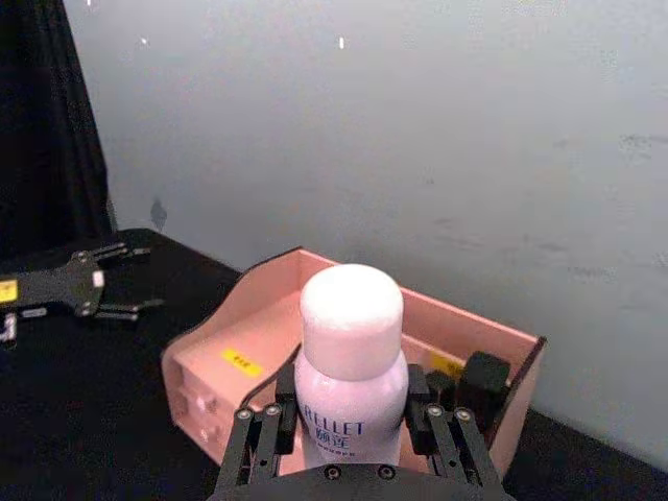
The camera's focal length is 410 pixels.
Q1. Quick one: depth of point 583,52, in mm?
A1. It's about 328 mm away.

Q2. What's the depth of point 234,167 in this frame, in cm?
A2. The depth is 65.9 cm.

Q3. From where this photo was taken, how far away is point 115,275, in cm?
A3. The camera is 69.8 cm from point 115,275.

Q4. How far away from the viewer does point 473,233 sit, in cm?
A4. That's 43.7 cm.

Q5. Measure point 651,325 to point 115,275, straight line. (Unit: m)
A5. It comes to 0.734 m.

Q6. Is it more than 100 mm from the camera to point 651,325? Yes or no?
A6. yes

